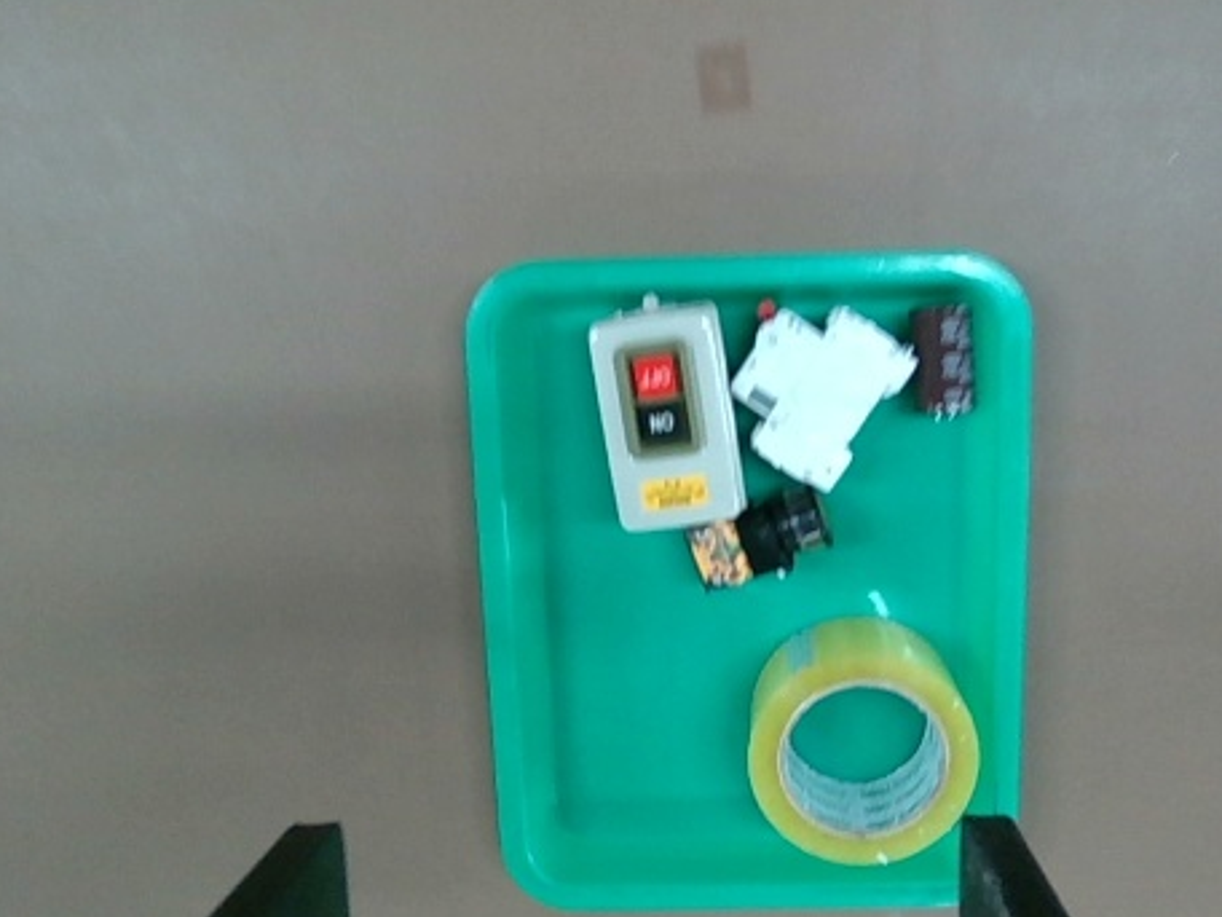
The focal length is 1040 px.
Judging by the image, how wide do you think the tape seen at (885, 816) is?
10.7 centimetres

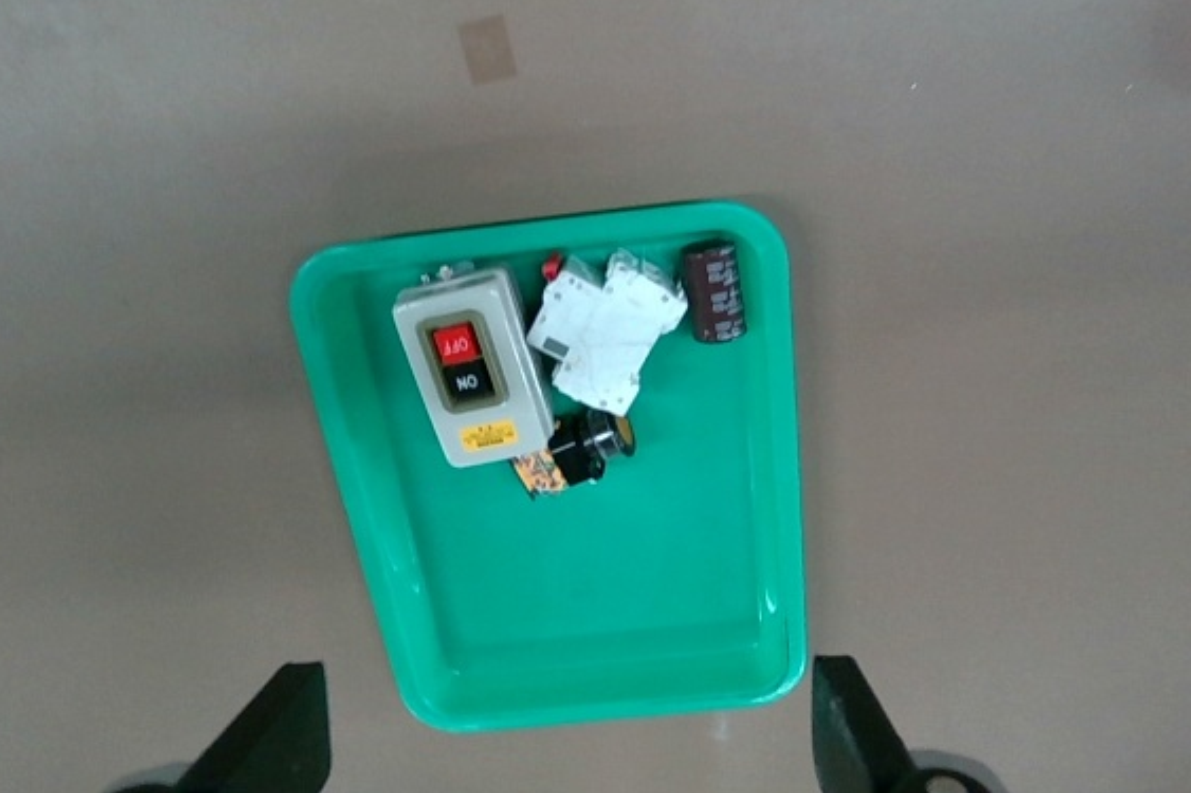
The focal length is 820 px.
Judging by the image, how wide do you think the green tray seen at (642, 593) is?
26.3 centimetres

